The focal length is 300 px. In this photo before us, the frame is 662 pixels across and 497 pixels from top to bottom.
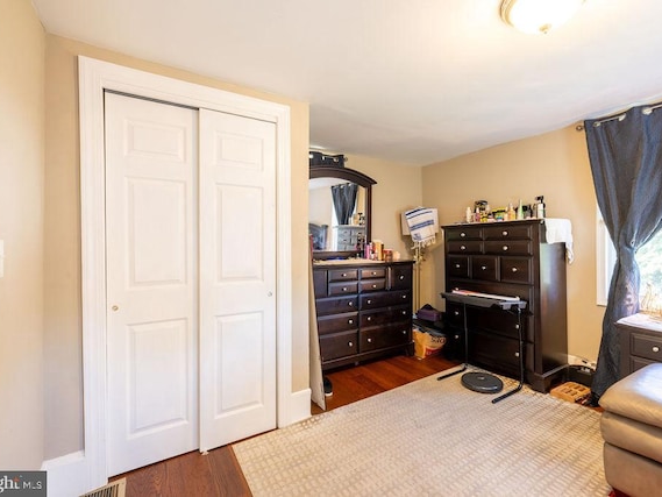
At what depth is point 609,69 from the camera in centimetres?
179

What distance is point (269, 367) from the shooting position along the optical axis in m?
2.07

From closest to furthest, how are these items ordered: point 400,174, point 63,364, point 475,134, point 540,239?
point 63,364 → point 540,239 → point 475,134 → point 400,174

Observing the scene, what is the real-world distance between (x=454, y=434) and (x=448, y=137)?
2.60 meters

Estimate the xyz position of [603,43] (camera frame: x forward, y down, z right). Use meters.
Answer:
(1.56, -1.09, 1.45)

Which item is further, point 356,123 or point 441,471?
point 356,123

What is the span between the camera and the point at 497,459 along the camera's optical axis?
1.74 m

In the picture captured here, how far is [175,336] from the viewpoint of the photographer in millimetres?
1816

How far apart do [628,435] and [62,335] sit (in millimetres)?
2791

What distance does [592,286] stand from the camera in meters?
2.55

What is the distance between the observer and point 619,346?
6.65ft

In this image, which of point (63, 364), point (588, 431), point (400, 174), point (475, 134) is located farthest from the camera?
point (400, 174)

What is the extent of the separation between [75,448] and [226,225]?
1.39 m

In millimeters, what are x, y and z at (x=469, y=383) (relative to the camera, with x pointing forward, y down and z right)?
(2586, 1174, 1210)

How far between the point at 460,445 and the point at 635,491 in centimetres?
80

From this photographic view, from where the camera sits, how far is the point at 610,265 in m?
2.46

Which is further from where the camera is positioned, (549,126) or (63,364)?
(549,126)

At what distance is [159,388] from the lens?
1.78 m

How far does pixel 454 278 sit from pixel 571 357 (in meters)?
1.21

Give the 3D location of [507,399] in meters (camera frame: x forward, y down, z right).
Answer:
(2.38, 1.21, 1.43)

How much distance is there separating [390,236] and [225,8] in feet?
9.83

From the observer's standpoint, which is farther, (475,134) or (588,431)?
(475,134)

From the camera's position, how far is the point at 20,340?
1251 millimetres
